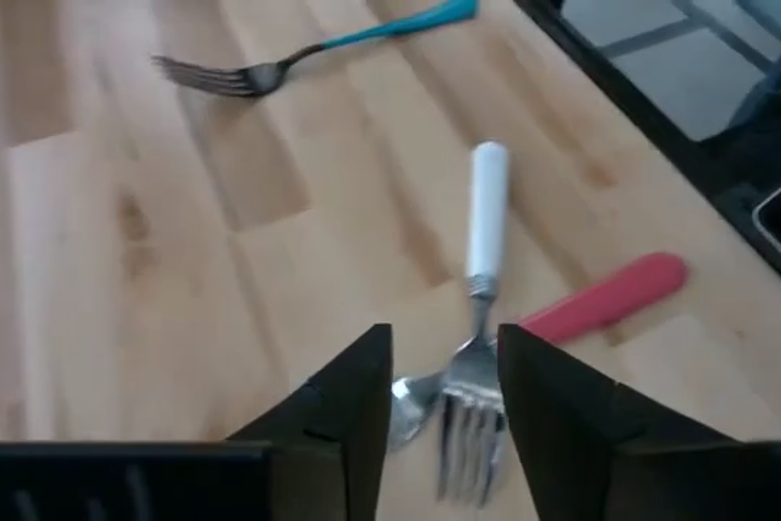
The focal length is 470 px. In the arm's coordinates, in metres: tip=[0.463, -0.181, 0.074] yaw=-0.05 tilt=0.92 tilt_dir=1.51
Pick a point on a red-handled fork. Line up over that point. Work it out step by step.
Red-handled fork: at (608, 295)
Going straight down, the gripper lands at: (434, 429)
Gap right in the picture ≈ 0.076 m
Gap up in the picture ≈ 0.054 m
Picture right, in the arm's axes = (cos(yaw), sin(yaw)) = (cos(-0.05), sin(-0.05)) = (0.999, -0.050)
Picture up, in the arm's axes = (-sin(yaw), cos(yaw)) = (0.050, 0.999)
Move = gap right * picture right + gap up * picture up = 0.076 * (0.999, -0.050) + 0.054 * (0.050, 0.999) = (0.079, 0.050) m
Target = tip + move = (0.463, -0.181) + (0.079, 0.050) = (0.542, -0.131) m
Distance to move = sqrt(0.079^2 + 0.050^2) = 0.093 m
Already lined up (within 0.02 m)? 0.093 >= 0.02, so no
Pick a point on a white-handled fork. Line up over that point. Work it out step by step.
White-handled fork: at (488, 204)
Going straight down, the gripper lands at: (434, 429)
Gap right in the picture ≈ 0.029 m
Gap up in the picture ≈ 0.101 m
Picture right, in the arm's axes = (cos(yaw), sin(yaw)) = (cos(-0.05), sin(-0.05)) = (0.999, -0.050)
Picture up, in the arm's axes = (-sin(yaw), cos(yaw)) = (0.050, 0.999)
Move = gap right * picture right + gap up * picture up = 0.029 * (0.999, -0.050) + 0.101 * (0.050, 0.999) = (0.034, 0.099) m
Target = tip + move = (0.463, -0.181) + (0.034, 0.099) = (0.497, -0.082) m
Distance to move = sqrt(0.034^2 + 0.099^2) = 0.105 m
Already lined up (within 0.02 m)? 0.105 >= 0.02, so no
